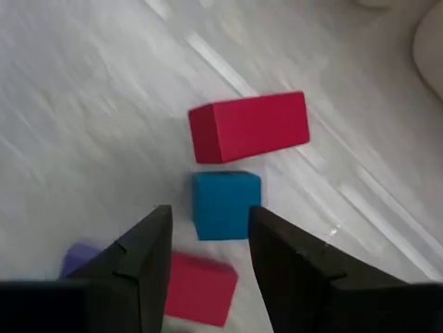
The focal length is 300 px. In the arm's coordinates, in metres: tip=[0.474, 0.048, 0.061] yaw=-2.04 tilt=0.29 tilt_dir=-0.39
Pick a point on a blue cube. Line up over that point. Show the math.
Blue cube: at (226, 206)
Going straight down, the gripper lands at: (209, 201)
Offset right in the image ≈ 0.008 m
Offset up in the image ≈ -0.003 m
Image right, in the arm's axes = (cos(yaw), sin(yaw)) = (cos(-2.04), sin(-2.04)) = (-0.452, -0.892)
Image up, in the arm's axes = (-sin(yaw), cos(yaw)) = (0.892, -0.452)
Move = offset right * image right + offset up * image up = 0.008 * (-0.452, -0.892) + (-0.003) * (0.892, -0.452) = (-0.006, -0.006) m
Goal = tip + move = (0.474, 0.048) + (-0.006, -0.006) = (0.468, 0.042) m
Length of the move = sqrt((-0.006)^2 + (-0.006)^2) = 0.008 m
Already lined up (within 0.02 m)? 0.008 < 0.02, so yes
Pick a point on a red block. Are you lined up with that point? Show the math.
Red block: at (248, 125)
Going straight down, the gripper lands at: (209, 201)
Offset right in the image ≈ 0.020 m
Offset up in the image ≈ 0.036 m
Image right, in the arm's axes = (cos(yaw), sin(yaw)) = (cos(-2.04), sin(-2.04)) = (-0.452, -0.892)
Image up, in the arm's axes = (-sin(yaw), cos(yaw)) = (0.892, -0.452)
Move = offset right * image right + offset up * image up = 0.020 * (-0.452, -0.892) + 0.036 * (0.892, -0.452) = (0.023, -0.034) m
Goal = tip + move = (0.474, 0.048) + (0.023, -0.034) = (0.497, 0.014) m
Length of the move = sqrt(0.023^2 + (-0.034)^2) = 0.041 m
Lined up (within 0.02 m)? 0.041 >= 0.02, so no
